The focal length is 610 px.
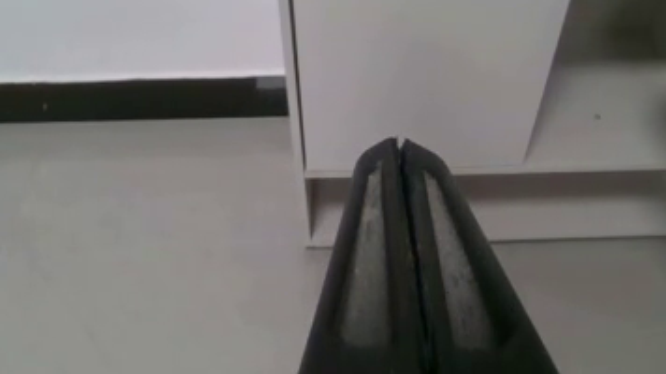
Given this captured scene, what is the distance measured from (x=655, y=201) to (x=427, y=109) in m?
0.326

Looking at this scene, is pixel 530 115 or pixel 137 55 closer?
pixel 530 115

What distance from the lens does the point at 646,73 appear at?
0.614m

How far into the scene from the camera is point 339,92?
47.9 centimetres

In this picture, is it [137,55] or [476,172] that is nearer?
[476,172]

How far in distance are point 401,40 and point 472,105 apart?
0.090m

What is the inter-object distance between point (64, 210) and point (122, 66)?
17.5 centimetres

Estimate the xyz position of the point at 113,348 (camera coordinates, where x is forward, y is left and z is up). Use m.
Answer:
(0.566, 0.204, -0.150)

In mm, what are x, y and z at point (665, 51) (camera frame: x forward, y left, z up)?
(634, -350, 144)

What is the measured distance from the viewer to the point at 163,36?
679mm

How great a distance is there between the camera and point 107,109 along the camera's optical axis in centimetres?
73.2

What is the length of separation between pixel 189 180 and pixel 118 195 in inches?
3.07

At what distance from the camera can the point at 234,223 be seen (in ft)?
2.145

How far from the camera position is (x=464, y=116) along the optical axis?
0.503 m

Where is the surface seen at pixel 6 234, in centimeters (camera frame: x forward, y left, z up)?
(64.7, 34.5, -5.0)

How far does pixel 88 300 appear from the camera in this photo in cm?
59.9

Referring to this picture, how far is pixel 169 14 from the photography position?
0.660 meters

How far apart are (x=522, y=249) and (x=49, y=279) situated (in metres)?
0.484

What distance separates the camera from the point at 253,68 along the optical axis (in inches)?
27.96

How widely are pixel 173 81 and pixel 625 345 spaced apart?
0.555 metres
